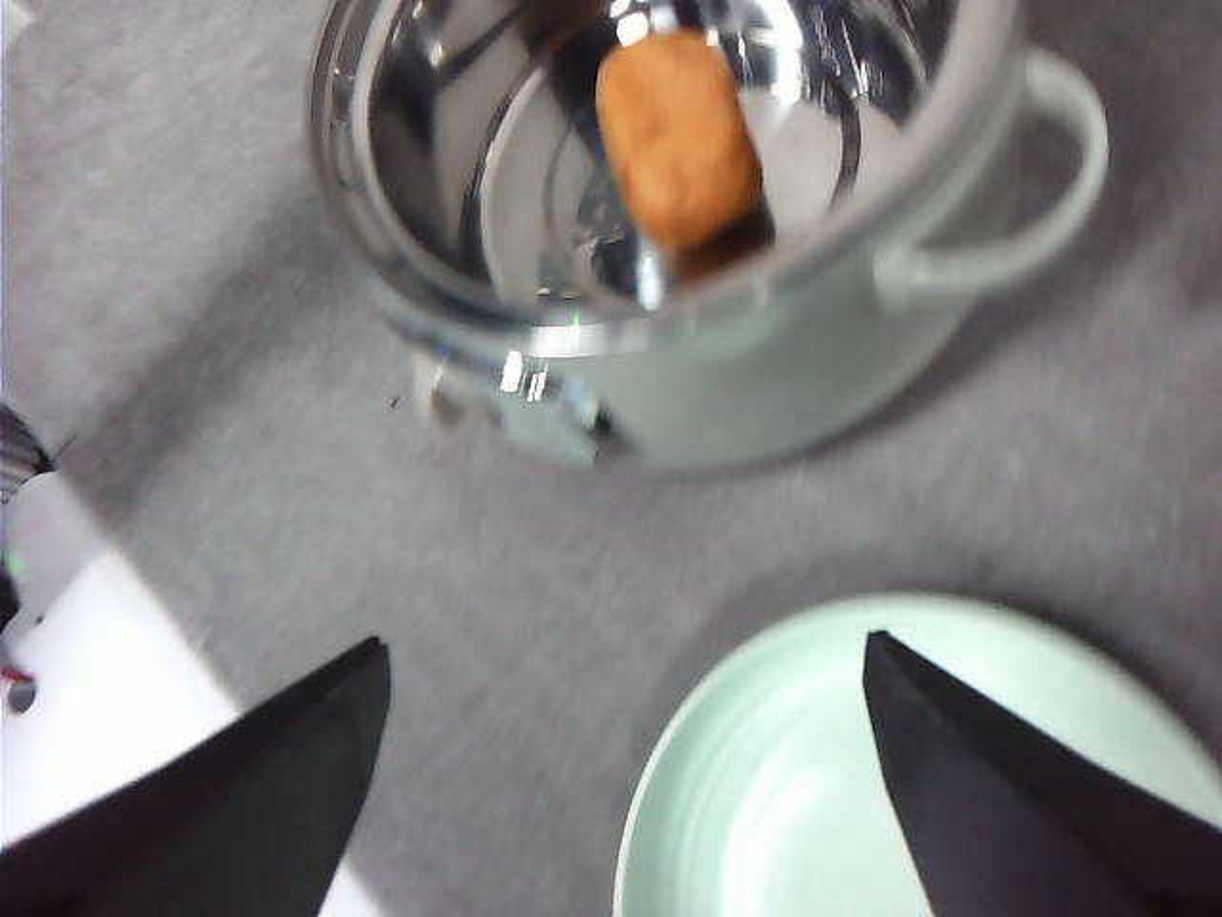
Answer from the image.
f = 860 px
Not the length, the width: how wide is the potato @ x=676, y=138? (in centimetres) 4.9
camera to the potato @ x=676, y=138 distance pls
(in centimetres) 30.0
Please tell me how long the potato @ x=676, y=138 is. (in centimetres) 7.7
